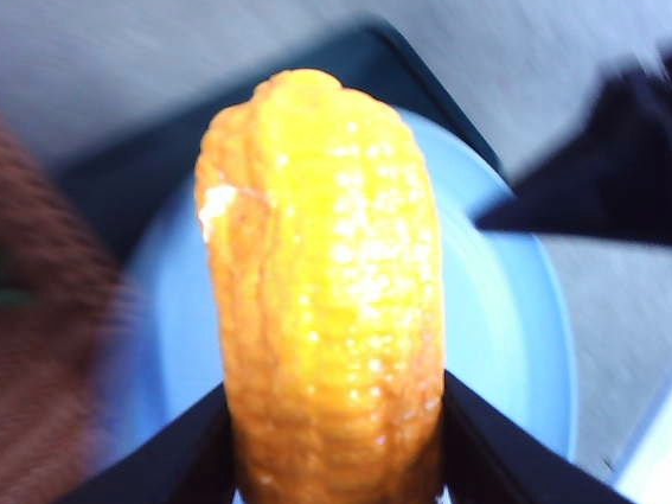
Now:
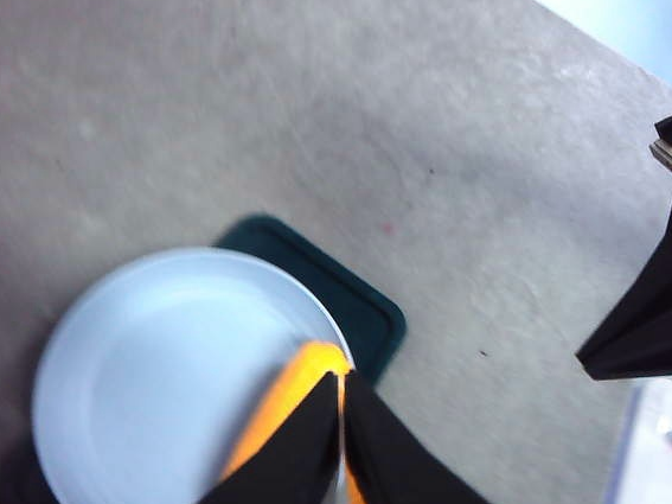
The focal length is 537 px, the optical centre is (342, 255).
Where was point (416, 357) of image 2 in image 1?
hidden
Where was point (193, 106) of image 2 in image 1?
out of view
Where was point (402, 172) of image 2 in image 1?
[531, 32]
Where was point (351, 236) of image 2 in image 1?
[464, 77]
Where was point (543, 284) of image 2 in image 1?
hidden
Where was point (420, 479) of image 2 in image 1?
on the gripper
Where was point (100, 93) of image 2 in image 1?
out of view
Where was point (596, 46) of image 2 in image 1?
out of view
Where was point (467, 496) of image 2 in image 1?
on the gripper
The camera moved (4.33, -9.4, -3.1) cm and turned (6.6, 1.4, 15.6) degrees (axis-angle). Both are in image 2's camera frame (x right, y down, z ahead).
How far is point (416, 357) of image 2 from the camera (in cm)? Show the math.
Same point in image 1: hidden, so can't triangulate
Estimated depth ≈ 43.4 cm
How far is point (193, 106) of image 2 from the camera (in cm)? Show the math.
Same point in image 1: out of view, so can't triangulate
Estimated depth ≈ 50.3 cm
